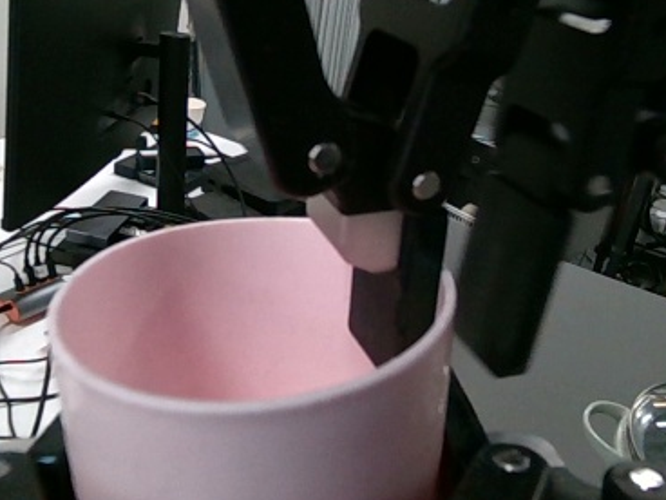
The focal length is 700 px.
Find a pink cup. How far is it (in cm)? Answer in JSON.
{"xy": [245, 448], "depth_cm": 9.1}
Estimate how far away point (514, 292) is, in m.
0.139
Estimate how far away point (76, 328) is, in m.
0.120
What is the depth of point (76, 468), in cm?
10.7
